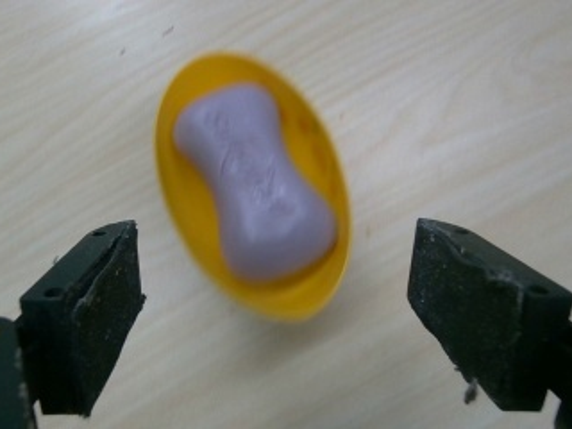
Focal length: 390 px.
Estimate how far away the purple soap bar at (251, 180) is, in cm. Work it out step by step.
Physical span ~ 8.7 cm
Endpoints: (208, 94), (296, 270)
Span in the image = sqrt((296 - 208)**2 + (270 - 94)**2) = 197 px
Distance from the camera = focal length * physical span / span in the image = 390 * 8.7 / 197 = 17.2 cm
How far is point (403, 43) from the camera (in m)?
0.242
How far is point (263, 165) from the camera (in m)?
0.164
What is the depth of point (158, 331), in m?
0.205
